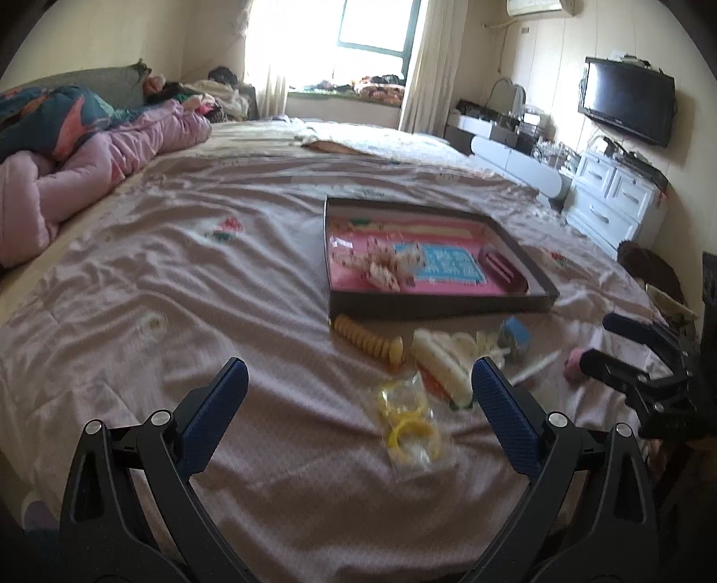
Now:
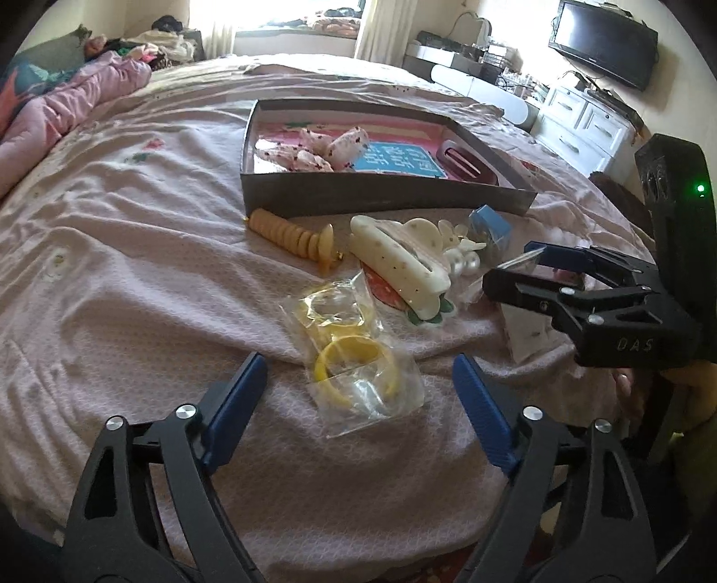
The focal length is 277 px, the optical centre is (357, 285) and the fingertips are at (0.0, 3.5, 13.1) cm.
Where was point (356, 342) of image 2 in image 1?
[416, 424]
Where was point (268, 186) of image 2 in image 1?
[350, 299]
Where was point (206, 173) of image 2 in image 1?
[289, 269]
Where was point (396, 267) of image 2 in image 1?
[444, 371]
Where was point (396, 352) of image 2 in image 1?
[441, 431]
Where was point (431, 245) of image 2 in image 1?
[469, 355]
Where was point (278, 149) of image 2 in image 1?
[352, 258]
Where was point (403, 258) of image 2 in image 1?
[450, 366]
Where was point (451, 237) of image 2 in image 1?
[485, 345]
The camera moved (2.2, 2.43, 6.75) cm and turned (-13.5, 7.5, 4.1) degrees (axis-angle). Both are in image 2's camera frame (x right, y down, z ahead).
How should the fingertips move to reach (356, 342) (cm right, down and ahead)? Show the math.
Same point in image 1: (416, 424)
Lens distortion: too large to triangulate
Estimated depth ≈ 12.0 cm
Right of the camera = (x − centre x) × depth ÷ focal length = (356 − 357) × 12.0 ÷ 277 = 0.0 cm
Down from the camera = (y − centre y) × depth ÷ focal length = (342 − 285) × 12.0 ÷ 277 = 2.5 cm
From the fingertips = (right, down, depth) − fingertips = (0.0, 2.5, 12.0) − (0.0, 3.5, 13.1) = (0.0, -1.0, -1.1) cm
Would the fingertips close on that exact spot? maybe
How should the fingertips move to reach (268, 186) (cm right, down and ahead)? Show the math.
Same point in image 1: (350, 299)
Lens distortion: too large to triangulate
Estimated depth ≈ 17.6 cm
Right of the camera ≈ -6.2 cm
Down from the camera ≈ -6.9 cm
From the fingertips = (right, down, depth) − fingertips = (-6.2, -6.9, 17.6) − (0.0, 3.5, 13.1) = (-6.2, -10.4, 4.5) cm
Would the fingertips close on that exact spot? no
